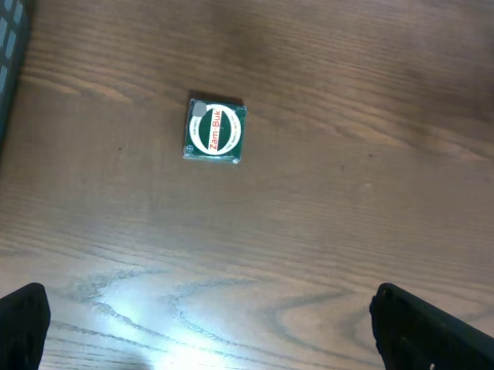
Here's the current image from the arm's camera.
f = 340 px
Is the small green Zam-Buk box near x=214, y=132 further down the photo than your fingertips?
No.
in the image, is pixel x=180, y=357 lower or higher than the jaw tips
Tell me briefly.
Pixel x=180, y=357 is lower in the image.
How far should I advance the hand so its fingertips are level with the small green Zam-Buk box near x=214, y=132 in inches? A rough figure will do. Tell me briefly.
Around 11 inches forward.
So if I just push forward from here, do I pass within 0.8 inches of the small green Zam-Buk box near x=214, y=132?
no
